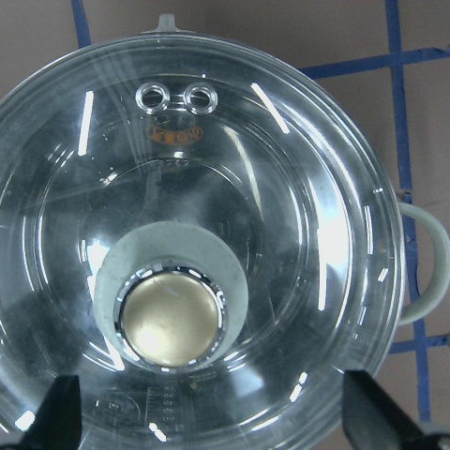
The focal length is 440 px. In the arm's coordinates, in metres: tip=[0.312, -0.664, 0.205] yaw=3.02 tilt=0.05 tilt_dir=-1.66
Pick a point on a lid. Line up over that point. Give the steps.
Lid: at (50, 199)
Spot straight below the gripper: (206, 368)
Error right in the image ~ -0.086 m
Error up in the image ~ 0.069 m
Image right, in the arm's axes = (cos(yaw), sin(yaw)) = (cos(3.02), sin(3.02)) = (-0.993, 0.121)
Image up, in the arm's axes = (-sin(yaw), cos(yaw)) = (-0.121, -0.993)
Move = error right * image right + error up * image up = -0.086 * (-0.993, 0.121) + 0.069 * (-0.121, -0.993) = (0.077, -0.079) m
Target = tip + move = (0.312, -0.664) + (0.077, -0.079) = (0.389, -0.743) m
Length of the move = sqrt(0.077**2 + (-0.079)**2) = 0.110 m
Already lined up (within 0.02 m)? 0.110 >= 0.02, so no
